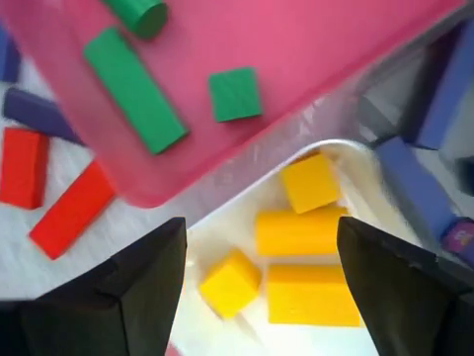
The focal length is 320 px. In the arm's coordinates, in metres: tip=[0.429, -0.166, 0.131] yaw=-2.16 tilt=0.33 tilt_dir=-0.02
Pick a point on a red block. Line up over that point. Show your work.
Red block: pixel (26, 143)
Going straight down, the gripper lands at: (278, 189)
Offset right in the picture ≈ -0.188 m
Offset up in the picture ≈ 0.033 m
Picture right, in the arm's axes = (cos(yaw), sin(yaw)) = (cos(-2.16), sin(-2.16)) = (-0.556, -0.831)
Picture up, in the arm's axes = (-sin(yaw), cos(yaw)) = (0.831, -0.556)
Move = offset right * picture right + offset up * picture up = -0.188 * (-0.556, -0.831) + 0.033 * (0.831, -0.556) = (0.132, 0.138) m
Target = tip + move = (0.429, -0.166) + (0.132, 0.138) = (0.561, -0.028) m
Distance to move = sqrt(0.132^2 + 0.138^2) = 0.191 m
Lined up before moving (within 0.02 m)? 0.191 >= 0.02, so no
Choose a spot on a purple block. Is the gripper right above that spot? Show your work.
Purple block: pixel (471, 241)
Going straight down, the gripper lands at: (278, 189)
Offset right in the picture ≈ 0.117 m
Offset up in the picture ≈ -0.027 m
Picture right, in the arm's axes = (cos(yaw), sin(yaw)) = (cos(-2.16), sin(-2.16)) = (-0.556, -0.831)
Picture up, in the arm's axes = (-sin(yaw), cos(yaw)) = (0.831, -0.556)
Move = offset right * picture right + offset up * picture up = 0.117 * (-0.556, -0.831) + (-0.027) * (0.831, -0.556) = (-0.087, -0.082) m
Target = tip + move = (0.429, -0.166) + (-0.087, -0.082) = (0.342, -0.248) m
Distance to move = sqrt((-0.087)^2 + (-0.082)^2) = 0.120 m
Lined up (within 0.02 m)? 0.120 >= 0.02, so no
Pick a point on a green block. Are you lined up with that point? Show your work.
Green block: pixel (111, 57)
Going straight down, the gripper lands at: (278, 189)
Offset right in the picture ≈ -0.114 m
Offset up in the picture ≈ 0.092 m
Picture right, in the arm's axes = (cos(yaw), sin(yaw)) = (cos(-2.16), sin(-2.16)) = (-0.556, -0.831)
Picture up, in the arm's axes = (-sin(yaw), cos(yaw)) = (0.831, -0.556)
Move = offset right * picture right + offset up * picture up = -0.114 * (-0.556, -0.831) + 0.092 * (0.831, -0.556) = (0.140, 0.044) m
Target = tip + move = (0.429, -0.166) + (0.140, 0.044) = (0.569, -0.122) m
Distance to move = sqrt(0.140^2 + 0.044^2) = 0.147 m
Lined up (within 0.02 m)? 0.147 >= 0.02, so no
